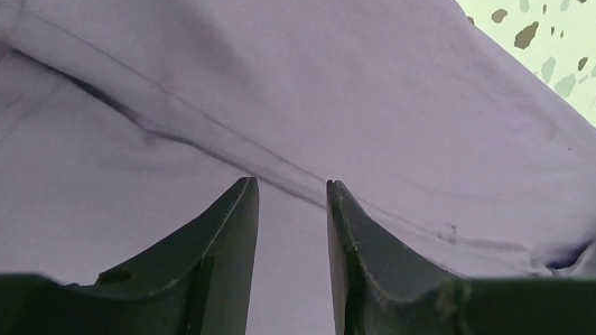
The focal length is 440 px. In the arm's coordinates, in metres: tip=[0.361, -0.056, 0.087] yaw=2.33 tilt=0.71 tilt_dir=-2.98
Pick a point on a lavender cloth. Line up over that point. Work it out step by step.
Lavender cloth: at (242, 33)
Spot straight below the gripper: (229, 127)
Offset right in the image ≈ 0.008 m
Offset up in the image ≈ 0.045 m
Image right, in the arm's axes = (cos(yaw), sin(yaw)) = (cos(2.33), sin(2.33)) = (-0.688, 0.725)
Image up, in the arm's axes = (-sin(yaw), cos(yaw)) = (-0.725, -0.688)
Move = offset right * image right + offset up * image up = 0.008 * (-0.688, 0.725) + 0.045 * (-0.725, -0.688) = (-0.038, -0.025) m
Goal = tip + move = (0.361, -0.056) + (-0.038, -0.025) = (0.323, -0.081) m
Distance to move = sqrt((-0.038)^2 + (-0.025)^2) = 0.045 m
Lined up already (within 0.02 m)? 0.045 >= 0.02, so no
